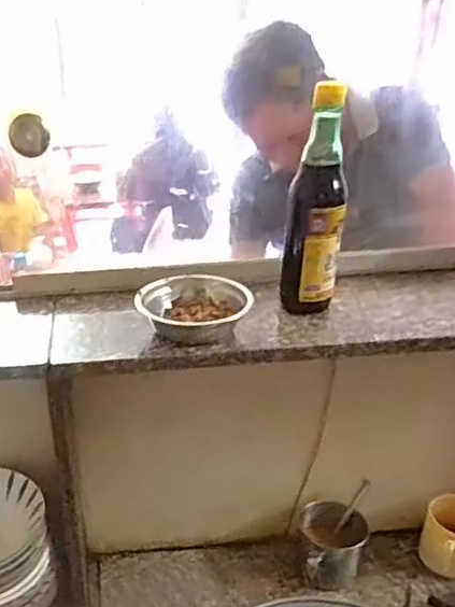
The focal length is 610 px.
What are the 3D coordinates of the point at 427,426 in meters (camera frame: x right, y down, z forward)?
(0.303, 0.197, 0.985)

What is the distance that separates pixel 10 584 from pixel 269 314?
47.4 cm

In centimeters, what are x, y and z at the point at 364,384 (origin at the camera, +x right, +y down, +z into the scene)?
(19.4, 12.4, 92.6)

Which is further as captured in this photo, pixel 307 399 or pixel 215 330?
pixel 307 399

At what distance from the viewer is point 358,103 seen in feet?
4.636

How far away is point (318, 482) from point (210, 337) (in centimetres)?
39.7

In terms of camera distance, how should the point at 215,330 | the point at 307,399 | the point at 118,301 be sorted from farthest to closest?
the point at 307,399
the point at 118,301
the point at 215,330

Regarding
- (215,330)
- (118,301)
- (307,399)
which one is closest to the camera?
(215,330)

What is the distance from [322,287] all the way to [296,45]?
1.787 feet

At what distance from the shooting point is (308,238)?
0.731 metres

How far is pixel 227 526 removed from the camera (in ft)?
3.261

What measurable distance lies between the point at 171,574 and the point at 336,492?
289 millimetres

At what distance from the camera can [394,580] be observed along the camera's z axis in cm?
94.8

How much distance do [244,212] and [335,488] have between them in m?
0.633

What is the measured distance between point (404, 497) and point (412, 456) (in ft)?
0.225

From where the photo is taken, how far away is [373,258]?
86.6 centimetres

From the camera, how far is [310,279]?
0.740m

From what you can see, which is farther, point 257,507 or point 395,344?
point 257,507

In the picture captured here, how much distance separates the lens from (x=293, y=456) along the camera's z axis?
976 millimetres

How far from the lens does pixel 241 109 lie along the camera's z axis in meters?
1.227

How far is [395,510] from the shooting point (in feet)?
3.193

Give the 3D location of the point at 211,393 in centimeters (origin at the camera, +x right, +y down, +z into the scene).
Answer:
(-2.8, 15.0, 100.0)
